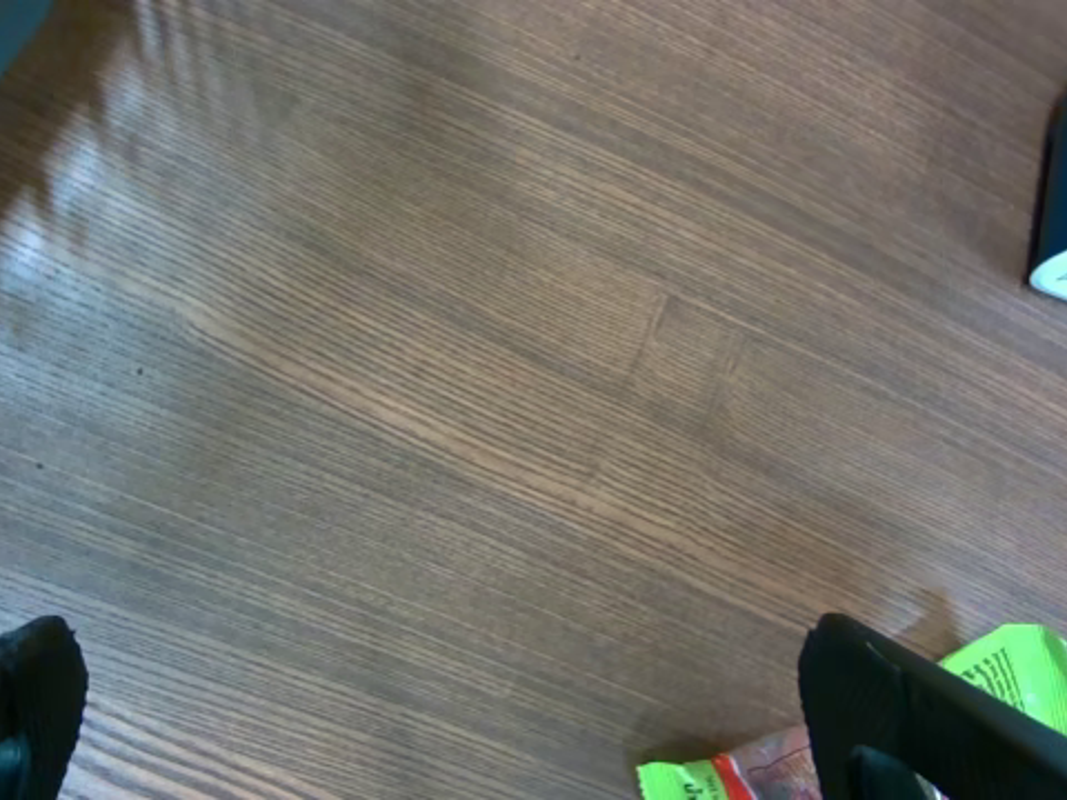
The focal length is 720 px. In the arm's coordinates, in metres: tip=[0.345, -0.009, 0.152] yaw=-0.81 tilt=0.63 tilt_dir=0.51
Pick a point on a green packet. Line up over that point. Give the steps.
Green packet: pixel (1019, 665)
Going straight down, the gripper lands at: (364, 564)
Offset right in the picture: about 0.263 m
Offset up in the picture: about -0.042 m
Picture right, in the arm's axes = (cos(yaw), sin(yaw)) = (cos(-0.81), sin(-0.81)) = (0.689, -0.724)
Picture up, in the arm's axes = (-sin(yaw), cos(yaw)) = (0.724, 0.689)
Move = offset right * picture right + offset up * picture up = 0.263 * (0.689, -0.724) + (-0.042) * (0.724, 0.689) = (0.151, -0.219) m
New position = tip + move = (0.345, -0.009) + (0.151, -0.219) = (0.496, -0.228) m
Length of the move = sqrt(0.151^2 + (-0.219)^2) = 0.266 m
Lined up to begin with (within 0.02 m)? 0.266 >= 0.02, so no
